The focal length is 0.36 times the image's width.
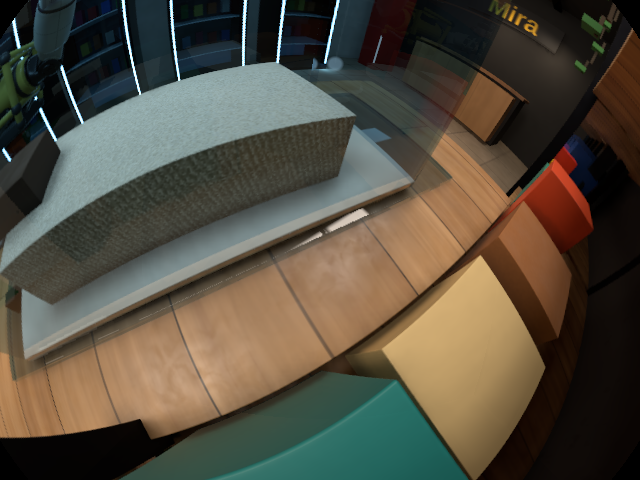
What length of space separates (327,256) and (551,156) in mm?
934

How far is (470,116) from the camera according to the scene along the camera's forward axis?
260.4 cm

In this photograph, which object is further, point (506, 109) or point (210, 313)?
point (506, 109)

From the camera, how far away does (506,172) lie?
7.967 ft

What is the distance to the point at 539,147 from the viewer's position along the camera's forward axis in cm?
248.1

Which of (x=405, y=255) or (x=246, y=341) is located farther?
(x=405, y=255)

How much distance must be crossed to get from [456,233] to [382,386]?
14.69 inches

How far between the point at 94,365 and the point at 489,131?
405.0cm

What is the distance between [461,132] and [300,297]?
3.663 m

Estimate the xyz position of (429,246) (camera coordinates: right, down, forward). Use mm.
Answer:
(182, 11, 348)

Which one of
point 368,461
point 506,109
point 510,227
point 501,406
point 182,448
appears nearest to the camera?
point 368,461

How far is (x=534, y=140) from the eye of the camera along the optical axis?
2.515 m

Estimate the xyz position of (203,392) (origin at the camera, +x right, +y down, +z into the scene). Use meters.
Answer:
(-0.132, 0.172, 0.193)

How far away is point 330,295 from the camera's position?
0.281 meters

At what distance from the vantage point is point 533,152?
2633 millimetres

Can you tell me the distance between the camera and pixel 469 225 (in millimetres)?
395

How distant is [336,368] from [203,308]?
0.193m

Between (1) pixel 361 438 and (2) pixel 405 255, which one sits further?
(2) pixel 405 255

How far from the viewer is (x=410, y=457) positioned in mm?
68

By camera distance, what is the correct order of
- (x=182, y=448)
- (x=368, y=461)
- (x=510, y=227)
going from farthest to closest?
1. (x=510, y=227)
2. (x=182, y=448)
3. (x=368, y=461)

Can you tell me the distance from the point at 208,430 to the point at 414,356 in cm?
23.8

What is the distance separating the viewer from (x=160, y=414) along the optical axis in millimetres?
163

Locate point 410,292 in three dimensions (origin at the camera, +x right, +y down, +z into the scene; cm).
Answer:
(12.8, 7.4, 30.0)
